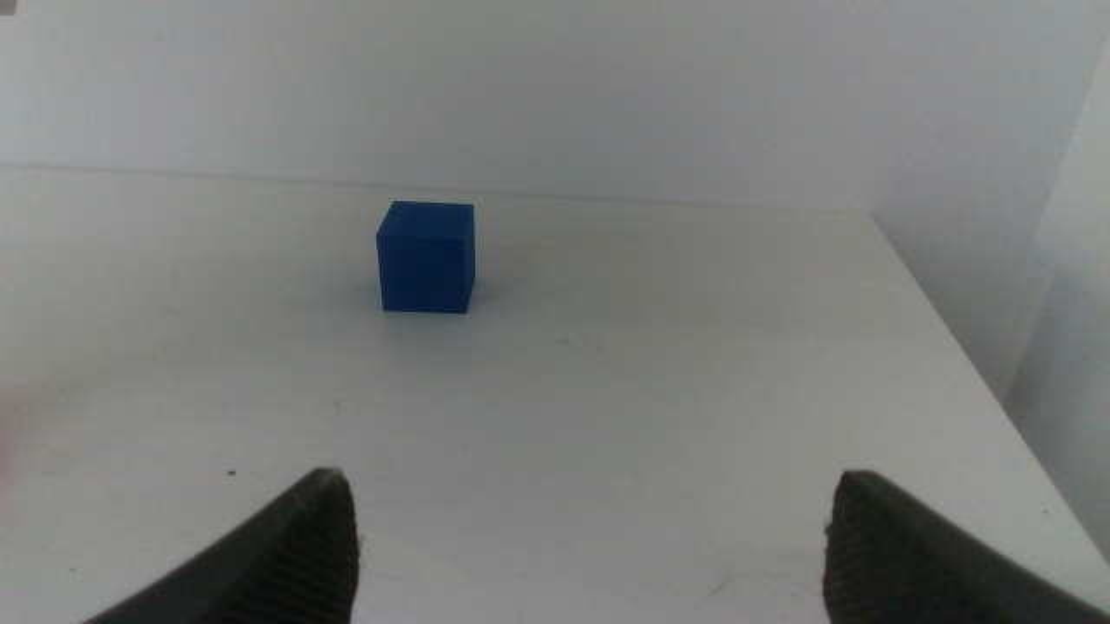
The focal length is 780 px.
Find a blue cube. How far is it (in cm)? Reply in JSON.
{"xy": [425, 233], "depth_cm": 44.9}
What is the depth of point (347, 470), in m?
0.349
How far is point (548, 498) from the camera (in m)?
0.338
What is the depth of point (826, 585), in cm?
11.9
